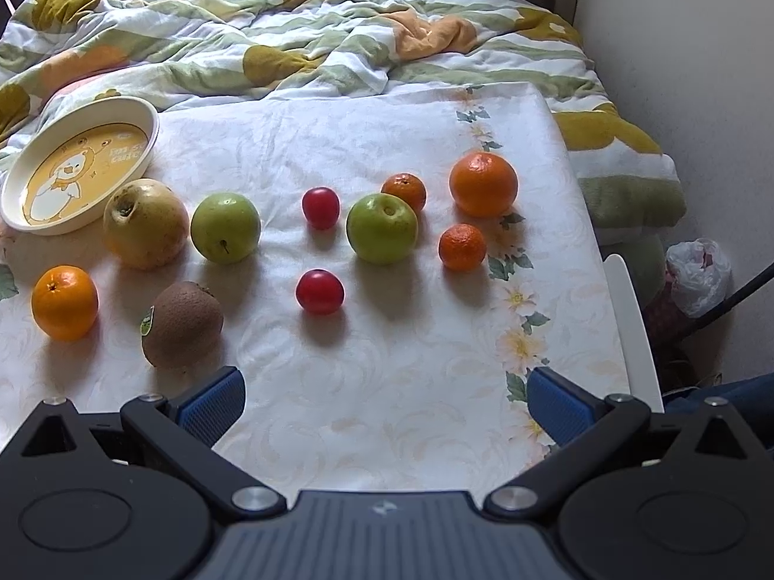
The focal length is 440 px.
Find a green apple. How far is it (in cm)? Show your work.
Pixel: (225, 228)
Edge pixels: (225, 192), (225, 264)
Apparent span = 264 - 192 = 72 px
True span ≈ 5.2 cm
Distance from the camera = focal length × true span / apparent span = 440 × 5.2 / 72 = 31.8 cm
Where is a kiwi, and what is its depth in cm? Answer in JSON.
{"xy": [183, 324], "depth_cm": 25.3}
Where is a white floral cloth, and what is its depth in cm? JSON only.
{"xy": [378, 388], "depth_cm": 27.4}
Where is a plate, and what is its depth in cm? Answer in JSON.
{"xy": [23, 198], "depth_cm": 34.7}
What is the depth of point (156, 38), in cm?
82.5
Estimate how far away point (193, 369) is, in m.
0.273
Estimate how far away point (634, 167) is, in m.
0.543
